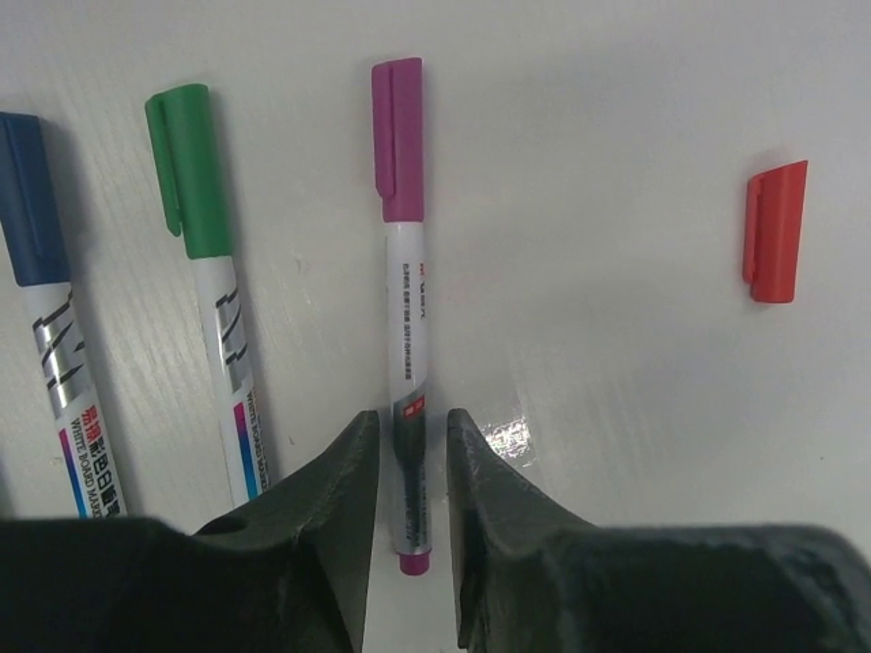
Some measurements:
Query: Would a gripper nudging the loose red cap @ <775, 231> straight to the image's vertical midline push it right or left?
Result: Left
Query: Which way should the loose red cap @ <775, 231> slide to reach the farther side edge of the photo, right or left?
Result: Left
